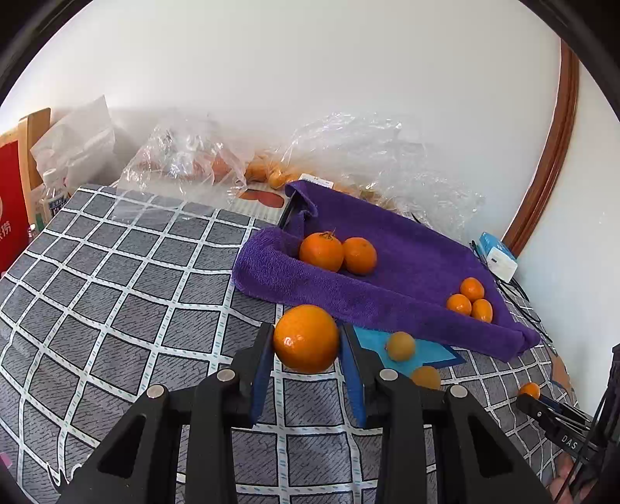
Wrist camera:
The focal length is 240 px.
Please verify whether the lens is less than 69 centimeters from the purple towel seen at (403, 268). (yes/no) Yes.
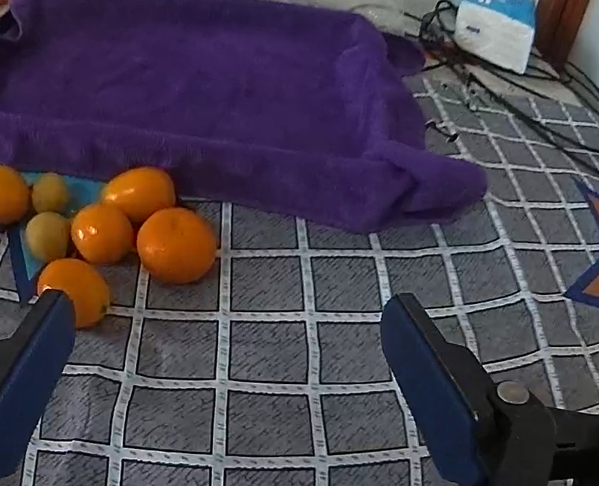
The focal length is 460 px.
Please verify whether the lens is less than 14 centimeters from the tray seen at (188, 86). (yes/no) No.
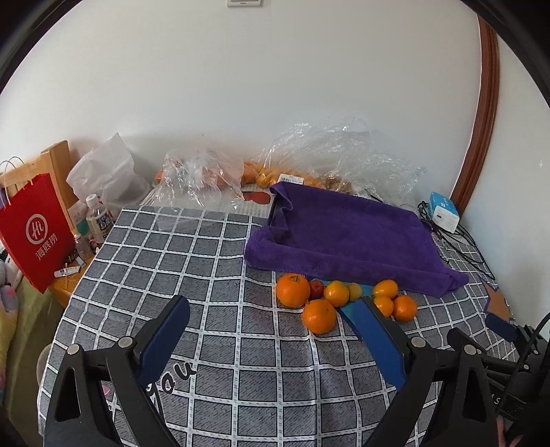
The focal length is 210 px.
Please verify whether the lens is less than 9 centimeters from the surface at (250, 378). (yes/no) No.
